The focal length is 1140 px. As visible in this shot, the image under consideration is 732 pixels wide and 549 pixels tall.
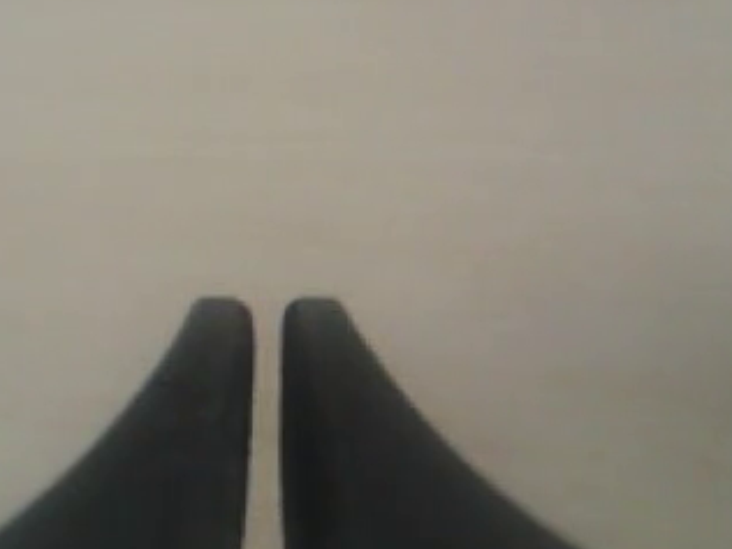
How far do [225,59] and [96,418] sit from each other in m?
0.24

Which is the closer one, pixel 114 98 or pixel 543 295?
pixel 543 295

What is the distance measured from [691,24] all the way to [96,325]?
1.082ft

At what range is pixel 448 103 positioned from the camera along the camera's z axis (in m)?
0.52

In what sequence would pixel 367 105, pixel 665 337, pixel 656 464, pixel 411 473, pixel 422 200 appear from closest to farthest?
pixel 411 473 < pixel 656 464 < pixel 665 337 < pixel 422 200 < pixel 367 105

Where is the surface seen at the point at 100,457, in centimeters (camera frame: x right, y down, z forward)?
(-1.9, 1.3, 8.3)

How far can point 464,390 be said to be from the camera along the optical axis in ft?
1.25

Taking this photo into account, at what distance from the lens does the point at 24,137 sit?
1.663 feet

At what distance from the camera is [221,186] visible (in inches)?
18.57

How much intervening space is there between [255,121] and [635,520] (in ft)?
0.82

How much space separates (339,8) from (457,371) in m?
0.27

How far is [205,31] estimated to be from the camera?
1.905ft

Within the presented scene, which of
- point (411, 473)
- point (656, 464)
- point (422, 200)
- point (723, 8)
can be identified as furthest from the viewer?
point (723, 8)

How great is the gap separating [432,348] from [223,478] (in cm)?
31.6

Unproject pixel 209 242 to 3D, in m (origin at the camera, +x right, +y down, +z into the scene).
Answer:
(-0.061, -0.012, 0.444)

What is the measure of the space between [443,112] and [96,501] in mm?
445

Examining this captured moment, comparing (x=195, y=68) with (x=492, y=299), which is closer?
(x=492, y=299)

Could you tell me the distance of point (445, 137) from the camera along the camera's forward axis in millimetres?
494

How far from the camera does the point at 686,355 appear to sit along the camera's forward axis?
391mm

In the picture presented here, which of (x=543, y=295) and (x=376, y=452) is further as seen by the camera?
(x=543, y=295)

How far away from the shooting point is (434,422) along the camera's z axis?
1.216 ft

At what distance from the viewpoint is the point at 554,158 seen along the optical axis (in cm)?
47.9

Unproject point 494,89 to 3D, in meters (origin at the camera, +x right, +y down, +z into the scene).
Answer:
(0.059, -0.085, 0.523)
